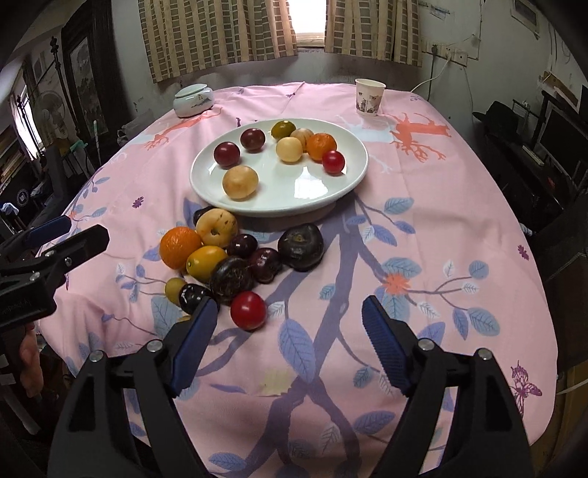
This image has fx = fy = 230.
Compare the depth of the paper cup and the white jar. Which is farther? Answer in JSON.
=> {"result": "white jar"}
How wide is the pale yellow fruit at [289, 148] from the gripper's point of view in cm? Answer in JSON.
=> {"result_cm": 4.0}
